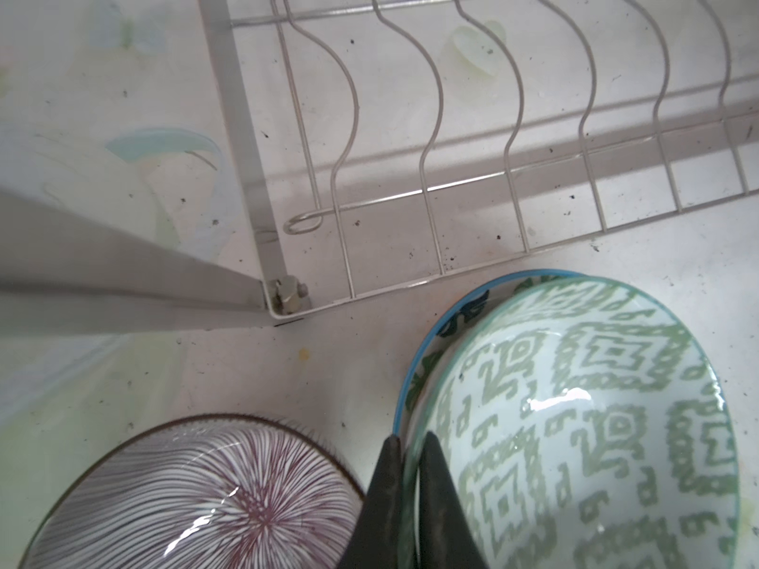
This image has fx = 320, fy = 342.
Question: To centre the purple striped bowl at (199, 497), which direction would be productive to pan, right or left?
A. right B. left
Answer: B. left

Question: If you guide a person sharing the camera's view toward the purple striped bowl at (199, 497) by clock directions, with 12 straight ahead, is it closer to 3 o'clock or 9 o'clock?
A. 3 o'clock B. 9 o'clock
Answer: B. 9 o'clock

